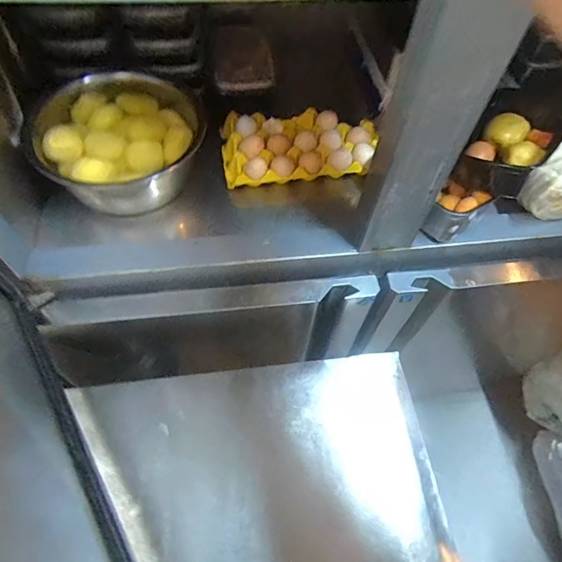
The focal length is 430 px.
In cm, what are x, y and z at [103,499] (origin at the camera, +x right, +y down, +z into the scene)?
(-21.0, 25.8, 50.5)

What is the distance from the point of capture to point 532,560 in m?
1.23

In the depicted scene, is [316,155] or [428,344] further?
[428,344]

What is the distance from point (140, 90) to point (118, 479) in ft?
2.05

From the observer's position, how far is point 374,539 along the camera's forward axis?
0.61 metres

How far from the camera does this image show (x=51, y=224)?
0.70 meters

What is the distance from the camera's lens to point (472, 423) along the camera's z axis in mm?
1418

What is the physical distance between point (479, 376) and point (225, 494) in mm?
1108

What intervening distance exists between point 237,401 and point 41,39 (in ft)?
2.17

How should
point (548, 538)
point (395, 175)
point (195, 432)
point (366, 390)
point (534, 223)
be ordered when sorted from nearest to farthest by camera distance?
point (395, 175)
point (195, 432)
point (534, 223)
point (366, 390)
point (548, 538)

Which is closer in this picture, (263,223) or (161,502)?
(161,502)

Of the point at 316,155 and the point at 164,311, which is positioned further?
the point at 316,155

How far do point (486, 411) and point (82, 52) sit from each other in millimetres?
1486

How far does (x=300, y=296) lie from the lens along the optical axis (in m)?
0.70

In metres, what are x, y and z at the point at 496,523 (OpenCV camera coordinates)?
(0.645, 0.727, 1.280)

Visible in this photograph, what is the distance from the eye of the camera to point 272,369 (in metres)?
0.69

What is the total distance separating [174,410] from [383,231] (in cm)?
42.9

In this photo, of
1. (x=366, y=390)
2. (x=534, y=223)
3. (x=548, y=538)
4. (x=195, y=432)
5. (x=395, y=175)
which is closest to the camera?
(x=395, y=175)

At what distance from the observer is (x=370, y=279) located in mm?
703

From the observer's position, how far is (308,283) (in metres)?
0.70

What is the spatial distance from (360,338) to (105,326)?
41.6cm

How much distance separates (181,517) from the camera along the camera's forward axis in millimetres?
602

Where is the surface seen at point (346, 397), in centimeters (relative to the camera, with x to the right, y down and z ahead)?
(12.6, 22.5, 82.7)
